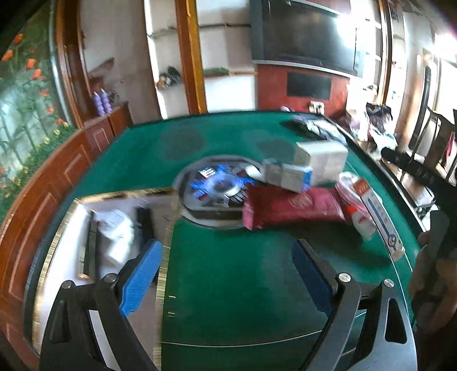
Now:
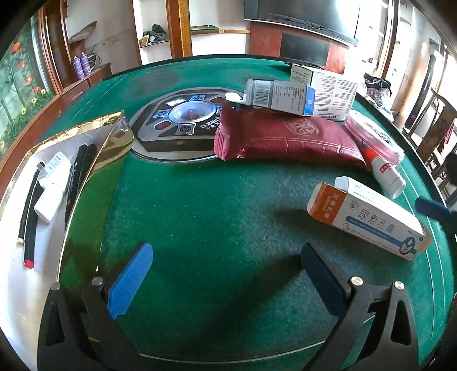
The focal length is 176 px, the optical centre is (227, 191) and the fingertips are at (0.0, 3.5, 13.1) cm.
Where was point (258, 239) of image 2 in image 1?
[275, 282]
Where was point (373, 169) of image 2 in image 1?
[352, 221]
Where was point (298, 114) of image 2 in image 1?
[299, 192]
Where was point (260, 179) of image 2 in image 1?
[273, 242]
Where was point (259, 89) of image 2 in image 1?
[272, 172]
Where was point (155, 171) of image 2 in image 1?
[203, 235]
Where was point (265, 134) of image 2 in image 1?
[276, 210]
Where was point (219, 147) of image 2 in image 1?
[246, 221]
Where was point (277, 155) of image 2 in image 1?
[284, 224]
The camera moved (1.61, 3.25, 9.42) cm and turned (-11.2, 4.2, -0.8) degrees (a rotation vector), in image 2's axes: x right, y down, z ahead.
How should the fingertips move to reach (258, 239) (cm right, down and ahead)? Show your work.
In image 1: (275, 282)
Lens distortion: too large to triangulate
Estimated depth ≈ 11.7 cm
Right of the camera ≈ 2.2 cm
Down from the camera ≈ 3.3 cm
Offset = (right, down, depth) - fingertips = (2.2, 3.3, 11.7) - (0.0, 3.5, 13.1) = (2.2, -0.2, -1.4) cm
Would closing now pinch that exact spot? maybe
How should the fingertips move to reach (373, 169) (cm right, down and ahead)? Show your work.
In image 1: (352, 221)
Lens distortion: too large to triangulate
Estimated depth ≈ 14.6 cm
Right of the camera ≈ 16.4 cm
Down from the camera ≈ -2.5 cm
Offset = (right, down, depth) - fingertips = (16.4, -2.5, 14.6) - (0.0, 3.5, 13.1) = (16.4, -6.0, 1.5) cm
Would closing now pinch that exact spot? no
